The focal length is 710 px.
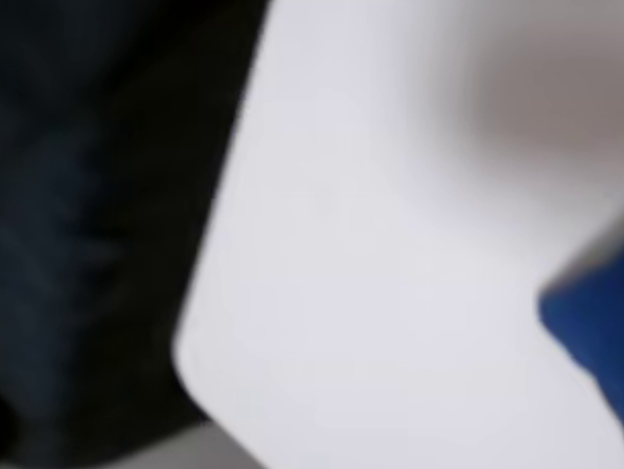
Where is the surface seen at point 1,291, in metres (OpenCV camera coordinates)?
(-0.271, 0.051, 0.668)

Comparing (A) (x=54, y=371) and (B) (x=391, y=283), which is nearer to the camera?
(B) (x=391, y=283)

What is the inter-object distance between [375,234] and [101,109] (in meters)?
0.263

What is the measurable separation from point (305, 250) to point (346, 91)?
8.1 cm

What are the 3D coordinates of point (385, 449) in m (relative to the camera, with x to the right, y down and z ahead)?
(0.036, 0.105, 0.343)

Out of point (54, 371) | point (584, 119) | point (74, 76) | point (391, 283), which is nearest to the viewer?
point (584, 119)

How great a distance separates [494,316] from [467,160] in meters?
0.064

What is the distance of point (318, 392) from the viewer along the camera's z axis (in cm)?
35.8

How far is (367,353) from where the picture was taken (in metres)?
0.326

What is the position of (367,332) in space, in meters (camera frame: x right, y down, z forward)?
(0.025, 0.045, 0.320)

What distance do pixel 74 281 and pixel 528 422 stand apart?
0.439 metres

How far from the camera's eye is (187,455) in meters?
0.957

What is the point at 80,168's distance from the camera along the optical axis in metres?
0.533

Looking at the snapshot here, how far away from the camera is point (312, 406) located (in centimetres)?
36.5

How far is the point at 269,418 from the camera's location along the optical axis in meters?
0.392

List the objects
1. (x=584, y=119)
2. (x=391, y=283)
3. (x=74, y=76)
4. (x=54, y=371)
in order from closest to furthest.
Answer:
(x=584, y=119), (x=391, y=283), (x=74, y=76), (x=54, y=371)

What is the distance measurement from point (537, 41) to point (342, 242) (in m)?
0.123

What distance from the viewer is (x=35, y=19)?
0.415 meters

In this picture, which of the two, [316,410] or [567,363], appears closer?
[567,363]

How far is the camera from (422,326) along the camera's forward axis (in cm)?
29.8

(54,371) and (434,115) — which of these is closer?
(434,115)

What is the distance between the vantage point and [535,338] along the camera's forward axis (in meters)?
0.263

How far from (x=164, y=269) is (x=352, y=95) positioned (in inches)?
15.69
